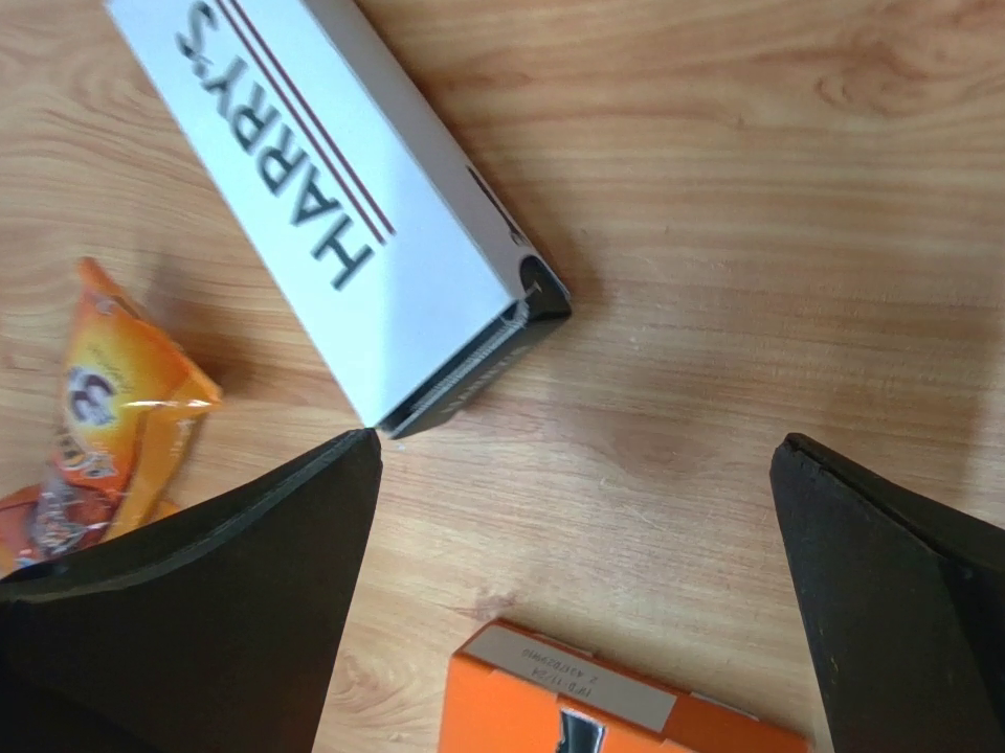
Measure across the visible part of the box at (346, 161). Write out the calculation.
Physical span ≈ 6.3 cm
Endpoints: (245, 232), (428, 104)
Span in pixels = √((428 - 245)² + (232 - 104)²) = 223 px
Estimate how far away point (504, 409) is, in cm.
20.6
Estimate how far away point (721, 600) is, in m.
0.185
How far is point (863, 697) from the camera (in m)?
0.103
